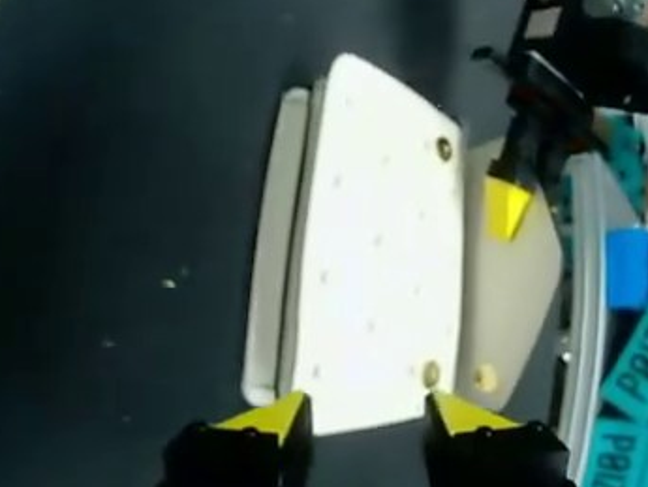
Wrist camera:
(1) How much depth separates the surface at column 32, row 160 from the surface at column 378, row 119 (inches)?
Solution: about 2.4 inches
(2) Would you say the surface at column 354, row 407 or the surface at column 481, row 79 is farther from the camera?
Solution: the surface at column 481, row 79
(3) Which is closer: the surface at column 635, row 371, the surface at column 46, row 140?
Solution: the surface at column 46, row 140
